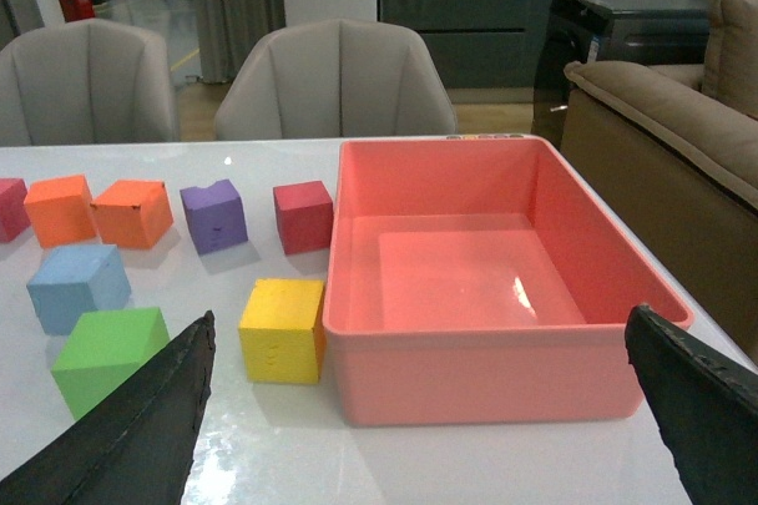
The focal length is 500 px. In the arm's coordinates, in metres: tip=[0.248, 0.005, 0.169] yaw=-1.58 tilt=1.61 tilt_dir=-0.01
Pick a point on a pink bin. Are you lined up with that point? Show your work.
Pink bin: at (498, 379)
Spot straight below the gripper: below the picture
Offset right in the picture ≈ 0.081 m
Offset up in the picture ≈ 0.173 m
Picture right, in the arm's axes = (cos(yaw), sin(yaw)) = (cos(-1.58), sin(-1.58)) = (-0.009, -1.000)
Picture up, in the arm's axes = (-sin(yaw), cos(yaw)) = (1.000, -0.009)
Move = offset right × picture right + offset up × picture up = 0.081 × (-0.009, -1.000) + 0.173 × (1.000, -0.009) = (0.172, -0.083) m
Goal = tip + move = (0.248, 0.005) + (0.172, -0.083) = (0.420, -0.078) m
Length of the move = √(0.172² + (-0.083)²) = 0.191 m
Lined up (within 0.02 m)? 0.191 ≥ 0.02, so no
